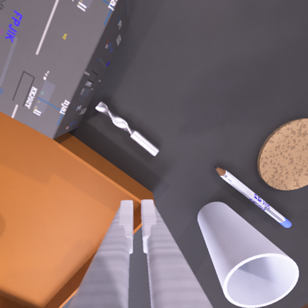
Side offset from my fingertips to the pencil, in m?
right: 0.148 m
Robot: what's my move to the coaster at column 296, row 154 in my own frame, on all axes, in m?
right: 0.194 m; up: 0.003 m; forward: 0.094 m
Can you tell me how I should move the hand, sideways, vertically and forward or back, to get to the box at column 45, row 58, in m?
left: 0.060 m; up: 0.091 m; forward: 0.036 m
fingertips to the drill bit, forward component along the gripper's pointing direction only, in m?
about 0.086 m
